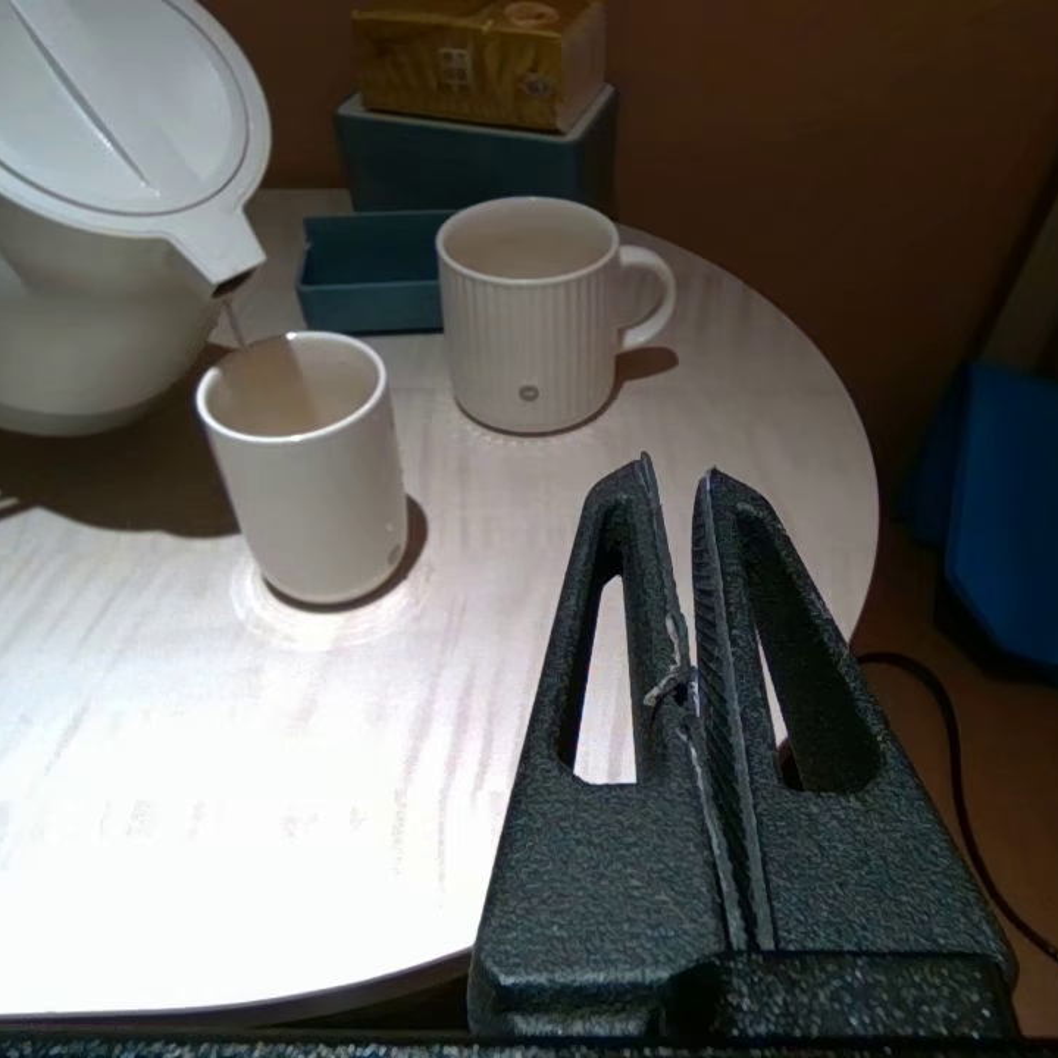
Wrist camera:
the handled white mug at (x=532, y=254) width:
122 millimetres
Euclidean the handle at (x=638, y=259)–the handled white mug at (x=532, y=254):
64 millimetres
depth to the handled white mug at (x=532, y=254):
507 millimetres
